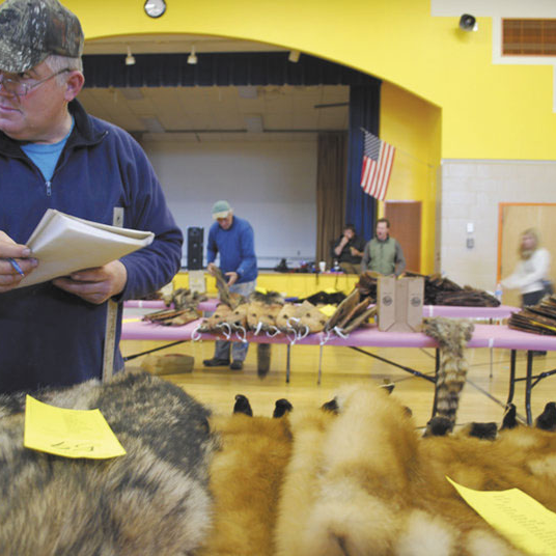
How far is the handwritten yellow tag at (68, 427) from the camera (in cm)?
66.8
